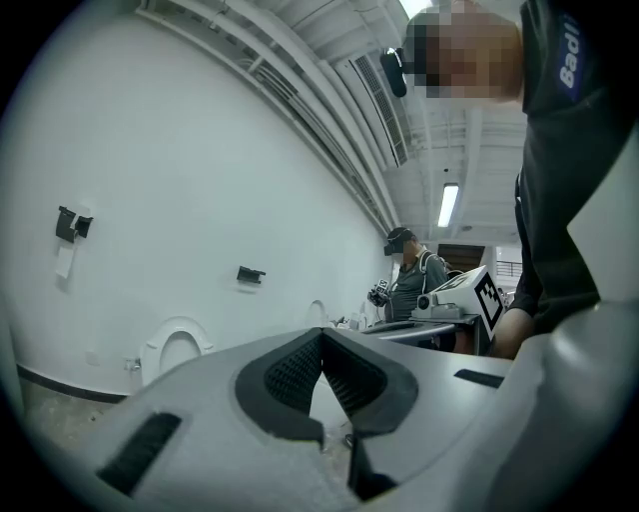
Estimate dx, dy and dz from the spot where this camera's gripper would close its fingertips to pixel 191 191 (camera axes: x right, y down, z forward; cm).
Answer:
(-75.5, -42.3, 57.1)

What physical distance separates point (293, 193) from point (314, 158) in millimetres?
560

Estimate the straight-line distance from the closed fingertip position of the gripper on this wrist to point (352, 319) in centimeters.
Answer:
202.1

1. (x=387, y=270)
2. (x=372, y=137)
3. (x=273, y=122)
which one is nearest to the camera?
(x=273, y=122)

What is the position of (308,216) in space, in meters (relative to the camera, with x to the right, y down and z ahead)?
(-0.119, -0.381, 1.456)

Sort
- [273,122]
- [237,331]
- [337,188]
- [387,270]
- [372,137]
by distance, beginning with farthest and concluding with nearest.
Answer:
[387,270], [337,188], [372,137], [273,122], [237,331]

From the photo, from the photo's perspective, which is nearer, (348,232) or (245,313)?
(245,313)

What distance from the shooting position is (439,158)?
1.421 meters

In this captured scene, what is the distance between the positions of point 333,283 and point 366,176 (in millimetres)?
1404

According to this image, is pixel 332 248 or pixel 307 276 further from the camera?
pixel 332 248

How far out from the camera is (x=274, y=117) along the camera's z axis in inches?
41.10

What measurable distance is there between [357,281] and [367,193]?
4.613ft

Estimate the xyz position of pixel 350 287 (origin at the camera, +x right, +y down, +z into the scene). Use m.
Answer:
(0.467, 0.490, 2.234)

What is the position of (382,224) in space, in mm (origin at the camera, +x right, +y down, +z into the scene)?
(1243, -609, 2834)

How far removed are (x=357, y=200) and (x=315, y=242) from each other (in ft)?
4.098

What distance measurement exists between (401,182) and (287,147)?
1807 mm

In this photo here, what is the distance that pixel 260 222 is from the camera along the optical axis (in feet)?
3.502

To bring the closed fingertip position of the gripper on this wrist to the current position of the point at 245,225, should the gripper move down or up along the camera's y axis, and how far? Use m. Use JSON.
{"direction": "up", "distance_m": 0.260}

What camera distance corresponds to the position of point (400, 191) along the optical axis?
88.85 inches

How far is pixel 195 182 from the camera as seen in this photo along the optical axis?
27.15 inches

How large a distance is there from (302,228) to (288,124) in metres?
1.043

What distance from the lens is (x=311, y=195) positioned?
4.849ft

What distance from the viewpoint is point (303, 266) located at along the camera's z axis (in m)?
1.438

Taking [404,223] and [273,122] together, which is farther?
[404,223]

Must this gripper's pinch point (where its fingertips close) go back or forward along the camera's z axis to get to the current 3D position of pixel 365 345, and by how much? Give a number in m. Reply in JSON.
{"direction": "back", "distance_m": 0.034}

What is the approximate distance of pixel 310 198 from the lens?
1466mm

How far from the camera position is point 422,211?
2504 millimetres
